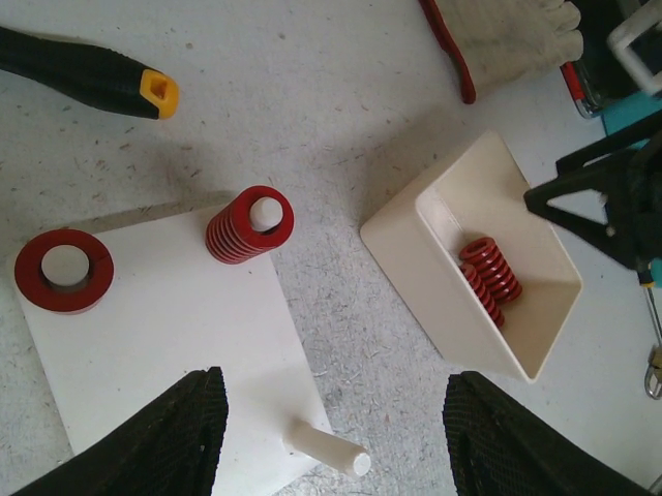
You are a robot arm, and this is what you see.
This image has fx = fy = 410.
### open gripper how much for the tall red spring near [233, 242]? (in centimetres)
2.6 cm.

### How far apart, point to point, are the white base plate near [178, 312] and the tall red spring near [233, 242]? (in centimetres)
5.1 cm.

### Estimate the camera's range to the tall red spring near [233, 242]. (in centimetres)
19.1 cm.

